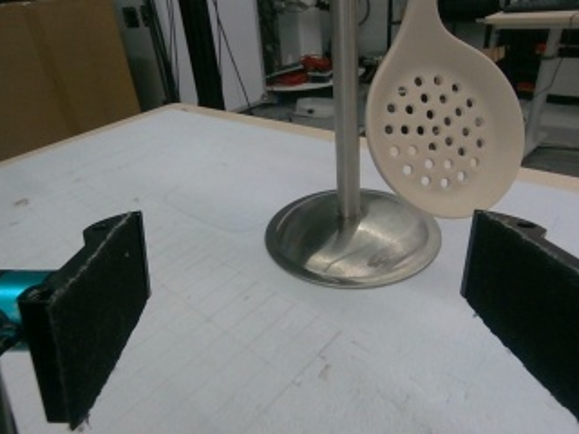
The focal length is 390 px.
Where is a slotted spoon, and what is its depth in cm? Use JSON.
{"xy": [444, 116], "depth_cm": 22.2}
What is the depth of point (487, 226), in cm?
9.0
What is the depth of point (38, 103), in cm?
179.2
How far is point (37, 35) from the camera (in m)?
1.69
